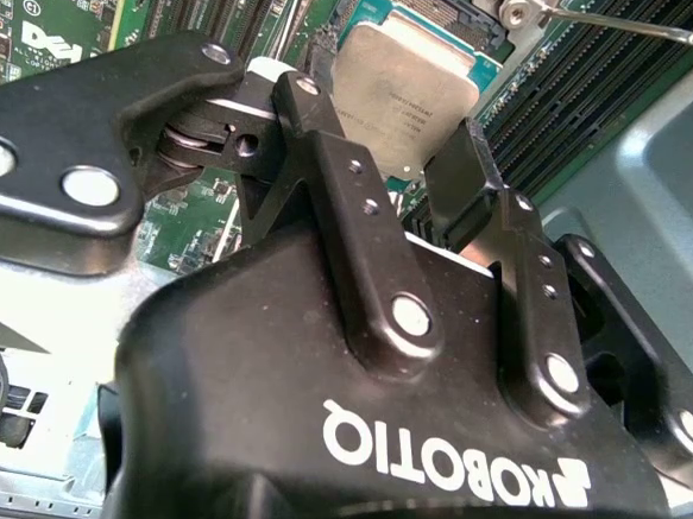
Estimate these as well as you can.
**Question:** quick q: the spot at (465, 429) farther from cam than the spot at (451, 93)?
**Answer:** no

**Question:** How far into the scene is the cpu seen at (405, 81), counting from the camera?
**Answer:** 12.7 cm

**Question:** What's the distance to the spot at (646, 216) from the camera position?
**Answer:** 16.1 cm

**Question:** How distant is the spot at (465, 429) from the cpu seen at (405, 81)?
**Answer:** 9.6 cm

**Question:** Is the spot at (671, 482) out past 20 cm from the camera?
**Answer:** no

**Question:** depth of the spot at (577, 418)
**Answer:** 6.9 cm

